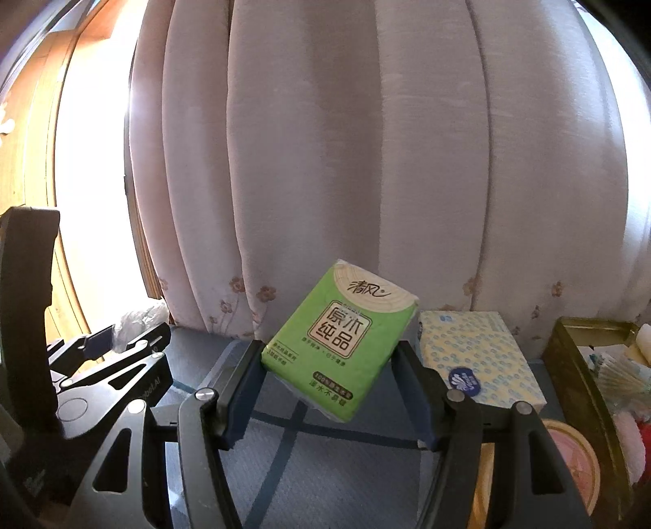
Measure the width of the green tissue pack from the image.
0.045m

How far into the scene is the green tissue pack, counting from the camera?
0.100m

